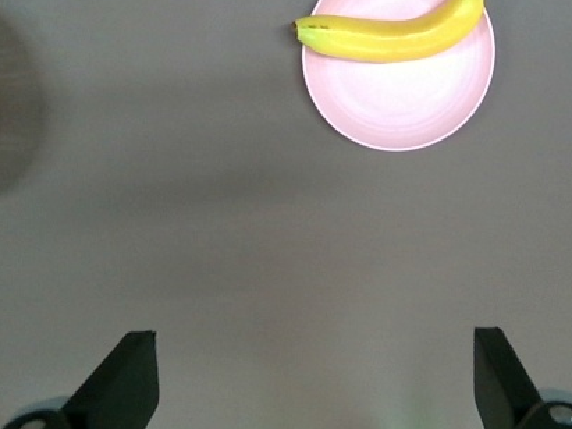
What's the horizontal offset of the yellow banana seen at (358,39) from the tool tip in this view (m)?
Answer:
0.021 m right
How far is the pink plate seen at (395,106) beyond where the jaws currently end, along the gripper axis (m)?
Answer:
Roughly 0.426 m
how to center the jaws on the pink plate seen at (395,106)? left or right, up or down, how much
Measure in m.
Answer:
0.063 m right; 0.050 m up
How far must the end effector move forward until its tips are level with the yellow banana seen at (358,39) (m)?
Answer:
Roughly 0.369 m
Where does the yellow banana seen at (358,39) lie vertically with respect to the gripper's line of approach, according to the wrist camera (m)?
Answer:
0.117 m up
